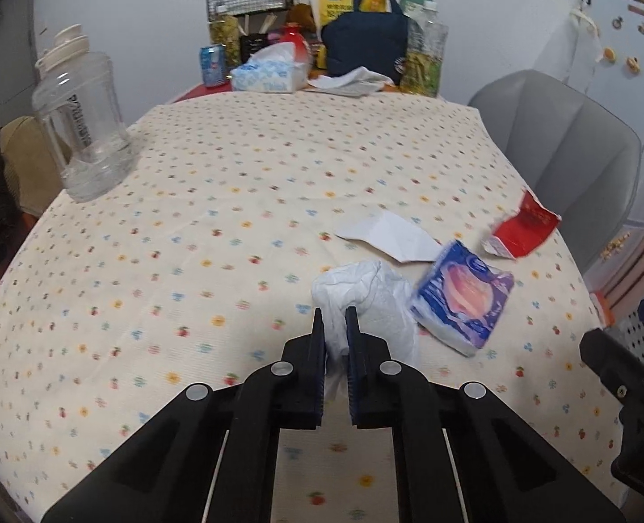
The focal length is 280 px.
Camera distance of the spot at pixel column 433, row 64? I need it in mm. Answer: 435 mm
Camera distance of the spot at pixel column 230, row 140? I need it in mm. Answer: 325 mm
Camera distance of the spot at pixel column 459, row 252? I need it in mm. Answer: 176 mm
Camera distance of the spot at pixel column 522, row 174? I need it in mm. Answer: 515 mm
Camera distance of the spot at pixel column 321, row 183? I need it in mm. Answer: 258 mm
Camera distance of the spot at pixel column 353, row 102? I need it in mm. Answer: 428 mm
